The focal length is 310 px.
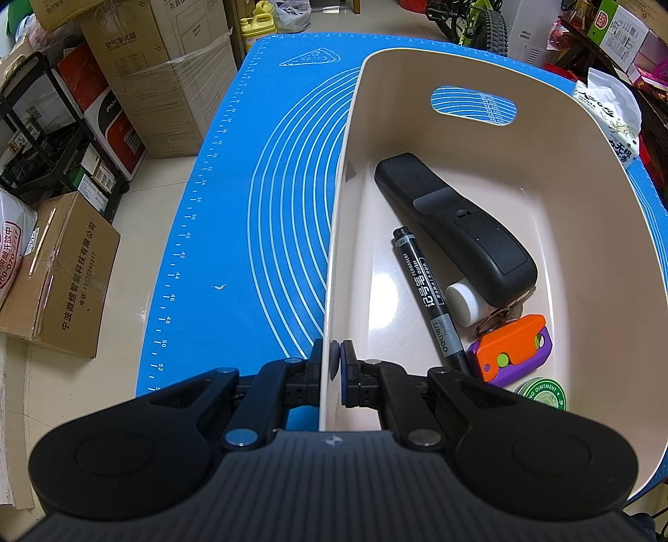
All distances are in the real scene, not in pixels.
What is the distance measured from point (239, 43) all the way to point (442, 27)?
934 mm

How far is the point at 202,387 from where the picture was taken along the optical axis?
0.078 m

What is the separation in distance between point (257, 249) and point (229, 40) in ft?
3.375

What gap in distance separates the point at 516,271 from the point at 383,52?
0.590 feet

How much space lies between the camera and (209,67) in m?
0.749

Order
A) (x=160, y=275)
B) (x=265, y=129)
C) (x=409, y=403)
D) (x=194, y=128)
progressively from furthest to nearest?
1. (x=194, y=128)
2. (x=265, y=129)
3. (x=160, y=275)
4. (x=409, y=403)

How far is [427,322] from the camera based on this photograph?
0.733ft

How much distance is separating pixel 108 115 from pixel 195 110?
0.296m

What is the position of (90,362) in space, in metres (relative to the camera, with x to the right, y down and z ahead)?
(-0.670, 0.247, 0.630)

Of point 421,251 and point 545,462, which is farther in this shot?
point 421,251

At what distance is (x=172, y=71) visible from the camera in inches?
23.63

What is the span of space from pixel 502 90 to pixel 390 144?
11.7 centimetres

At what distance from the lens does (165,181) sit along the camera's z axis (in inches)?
34.12

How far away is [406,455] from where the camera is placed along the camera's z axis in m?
0.053

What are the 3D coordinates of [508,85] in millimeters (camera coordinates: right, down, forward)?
(144, -156, 196)

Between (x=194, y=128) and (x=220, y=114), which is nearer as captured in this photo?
(x=220, y=114)

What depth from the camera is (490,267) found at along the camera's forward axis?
0.183 metres

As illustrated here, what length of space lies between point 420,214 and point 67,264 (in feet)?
2.588

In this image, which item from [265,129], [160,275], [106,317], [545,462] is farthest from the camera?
[106,317]

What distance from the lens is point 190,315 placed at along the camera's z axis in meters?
0.226

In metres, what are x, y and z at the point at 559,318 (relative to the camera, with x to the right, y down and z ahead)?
(0.193, 0.039, 0.216)

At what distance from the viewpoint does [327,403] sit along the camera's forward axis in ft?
0.330
